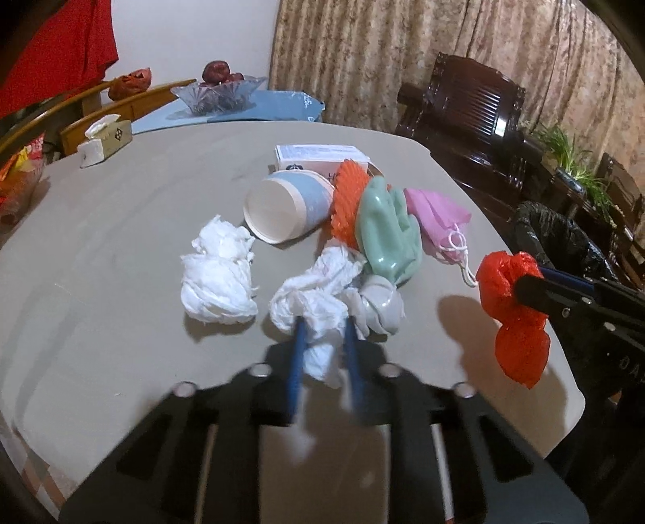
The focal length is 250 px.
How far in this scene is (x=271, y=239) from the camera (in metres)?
0.195

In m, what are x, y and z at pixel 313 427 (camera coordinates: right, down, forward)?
(-0.006, 0.083, 0.108)

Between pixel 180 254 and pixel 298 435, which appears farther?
pixel 180 254

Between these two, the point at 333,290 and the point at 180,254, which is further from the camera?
the point at 180,254

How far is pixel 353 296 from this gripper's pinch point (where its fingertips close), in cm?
2.4

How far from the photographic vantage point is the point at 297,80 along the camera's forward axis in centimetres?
189.2

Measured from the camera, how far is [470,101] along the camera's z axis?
1243 millimetres

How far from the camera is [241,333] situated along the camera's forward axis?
0.459ft

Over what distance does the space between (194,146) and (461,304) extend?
0.426 m

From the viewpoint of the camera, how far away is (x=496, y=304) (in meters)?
0.122

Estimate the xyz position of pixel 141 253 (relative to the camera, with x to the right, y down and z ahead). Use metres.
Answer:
(-0.157, -0.010, 0.171)

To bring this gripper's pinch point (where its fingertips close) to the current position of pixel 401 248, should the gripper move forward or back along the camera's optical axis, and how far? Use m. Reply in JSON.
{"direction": "forward", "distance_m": 0.021}

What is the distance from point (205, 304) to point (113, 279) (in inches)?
4.61

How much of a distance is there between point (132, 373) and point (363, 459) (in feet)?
0.463

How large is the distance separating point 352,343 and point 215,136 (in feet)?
1.435

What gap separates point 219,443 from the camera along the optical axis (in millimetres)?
45

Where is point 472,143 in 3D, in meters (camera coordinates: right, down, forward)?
(1.049, -0.861, 1.381)

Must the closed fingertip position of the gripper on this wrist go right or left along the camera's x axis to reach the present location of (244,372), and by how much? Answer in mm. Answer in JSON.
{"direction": "left", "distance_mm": 27}

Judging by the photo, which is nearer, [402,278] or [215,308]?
[215,308]

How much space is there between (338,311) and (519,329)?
0.110 metres

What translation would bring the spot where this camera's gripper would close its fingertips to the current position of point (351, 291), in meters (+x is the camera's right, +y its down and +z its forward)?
(0.016, -0.020, 0.009)

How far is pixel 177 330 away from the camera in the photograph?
0.436 feet

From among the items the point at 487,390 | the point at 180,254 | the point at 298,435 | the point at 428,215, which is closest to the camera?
the point at 298,435

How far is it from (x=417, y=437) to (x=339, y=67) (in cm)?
241.2

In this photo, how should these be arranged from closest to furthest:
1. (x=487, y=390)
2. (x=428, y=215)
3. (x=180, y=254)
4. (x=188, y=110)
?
(x=487, y=390) < (x=180, y=254) < (x=428, y=215) < (x=188, y=110)

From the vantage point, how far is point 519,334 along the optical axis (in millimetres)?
109

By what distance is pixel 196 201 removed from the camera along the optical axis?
0.748ft
